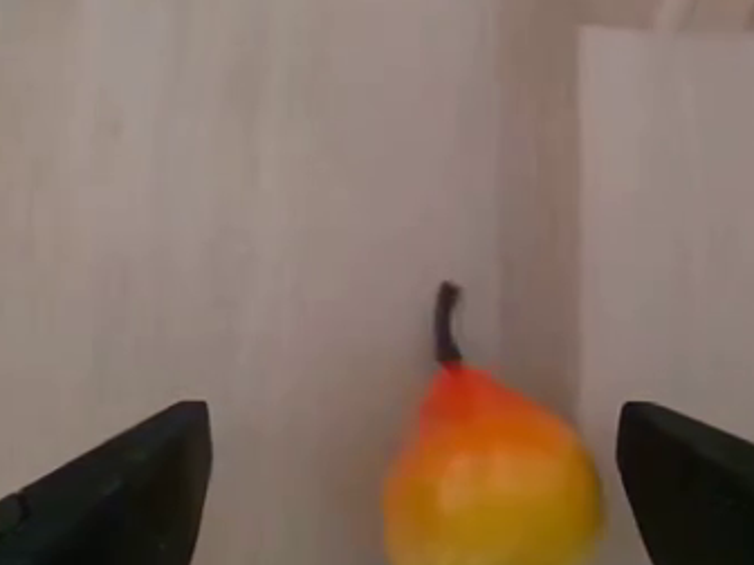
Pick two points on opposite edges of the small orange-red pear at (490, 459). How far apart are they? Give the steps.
Real span ≈ 2.8 cm
Edge pixels: (407, 436), (599, 490)
Span in pixels = √((599 - 407)² + (490 - 436)²) = 199 px
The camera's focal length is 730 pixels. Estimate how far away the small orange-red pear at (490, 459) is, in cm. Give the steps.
Depth = focal length × real span / span in pixels = 730 × 2.8 / 199 = 10.3 cm
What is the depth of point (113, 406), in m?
0.125
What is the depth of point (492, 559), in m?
0.095
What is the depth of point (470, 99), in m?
0.133
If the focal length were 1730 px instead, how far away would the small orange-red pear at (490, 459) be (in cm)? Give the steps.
Depth = focal length × real span / span in pixels = 1730 × 2.8 / 199 = 24.3 cm
